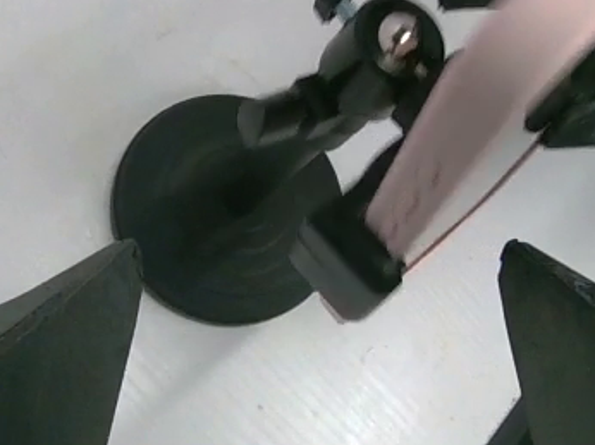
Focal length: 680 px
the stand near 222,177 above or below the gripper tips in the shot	above
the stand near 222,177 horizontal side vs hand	left
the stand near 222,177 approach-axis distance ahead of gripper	12.0cm
